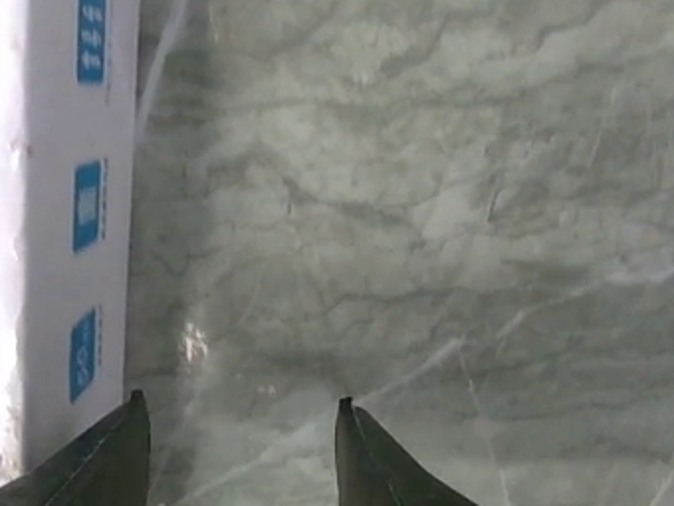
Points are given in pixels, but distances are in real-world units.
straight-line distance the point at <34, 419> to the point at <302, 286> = 7 centimeters.
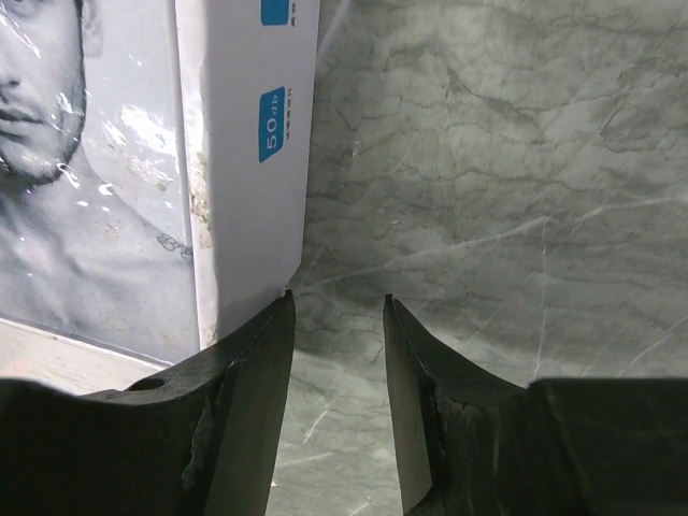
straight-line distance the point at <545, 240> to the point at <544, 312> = 3 centimeters.
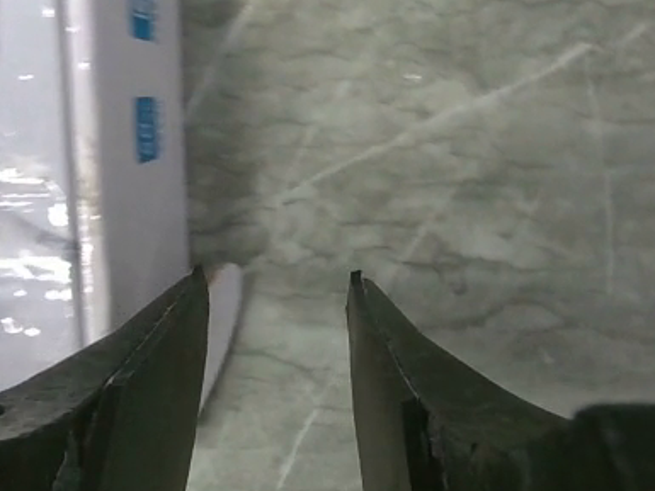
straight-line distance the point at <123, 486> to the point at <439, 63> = 14 centimeters.
